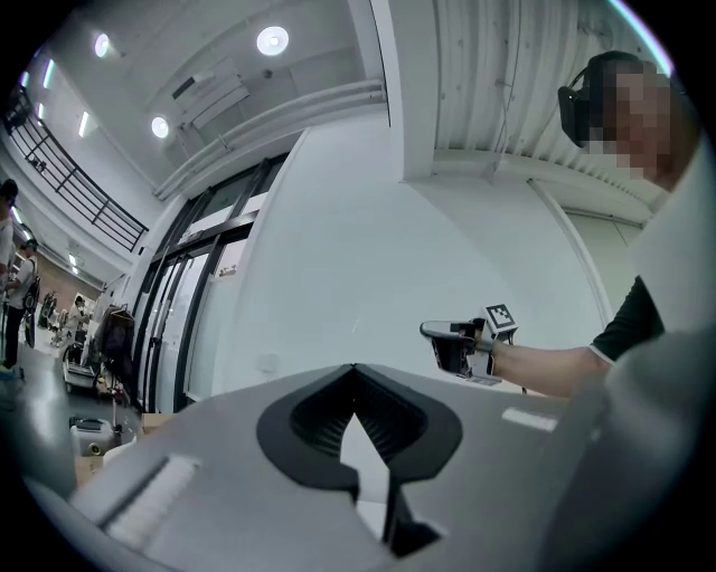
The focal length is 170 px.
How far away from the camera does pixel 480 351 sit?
28.5 centimetres

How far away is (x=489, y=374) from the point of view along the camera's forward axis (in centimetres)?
26.3

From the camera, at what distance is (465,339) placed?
0.303 metres
